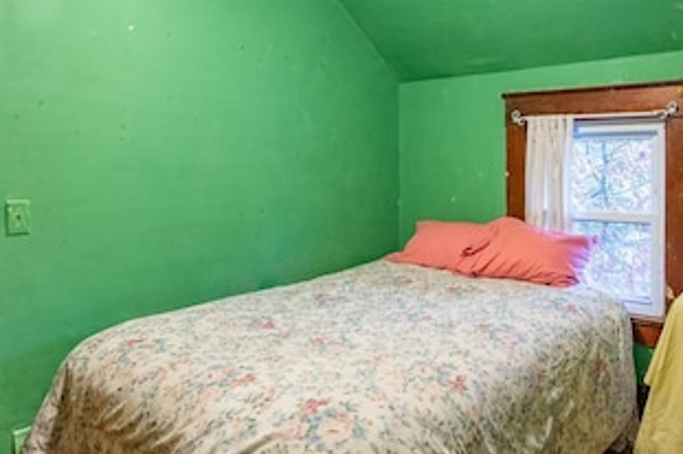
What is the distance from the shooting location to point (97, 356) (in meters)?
2.07

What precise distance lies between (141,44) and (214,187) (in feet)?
2.27

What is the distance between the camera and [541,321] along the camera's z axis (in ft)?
7.23

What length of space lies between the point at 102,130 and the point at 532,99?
7.02 ft

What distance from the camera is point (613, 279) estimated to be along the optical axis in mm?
2976

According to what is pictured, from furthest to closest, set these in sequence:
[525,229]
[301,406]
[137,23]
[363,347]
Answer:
[525,229]
[137,23]
[363,347]
[301,406]

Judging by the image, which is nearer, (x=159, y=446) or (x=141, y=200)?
(x=159, y=446)

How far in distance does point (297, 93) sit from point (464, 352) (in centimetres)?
175

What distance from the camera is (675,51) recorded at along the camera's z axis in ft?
8.53

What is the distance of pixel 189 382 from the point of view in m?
1.76

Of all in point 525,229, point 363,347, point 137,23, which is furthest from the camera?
point 525,229

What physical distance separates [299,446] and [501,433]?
67cm

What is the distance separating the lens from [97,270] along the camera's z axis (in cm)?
242

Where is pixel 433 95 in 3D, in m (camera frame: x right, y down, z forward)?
(0.59, -0.84, 3.55)

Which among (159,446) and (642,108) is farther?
(642,108)

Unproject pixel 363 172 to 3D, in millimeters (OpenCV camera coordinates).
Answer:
(149, -342, 3498)

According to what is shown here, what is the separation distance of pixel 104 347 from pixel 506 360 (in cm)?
133

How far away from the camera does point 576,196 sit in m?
3.05

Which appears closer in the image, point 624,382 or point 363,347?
point 363,347

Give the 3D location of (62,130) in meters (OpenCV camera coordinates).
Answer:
(-1.03, -0.38, 2.29)

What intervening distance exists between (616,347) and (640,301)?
48cm

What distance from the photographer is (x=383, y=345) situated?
1.96m

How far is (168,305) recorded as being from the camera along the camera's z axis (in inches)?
104
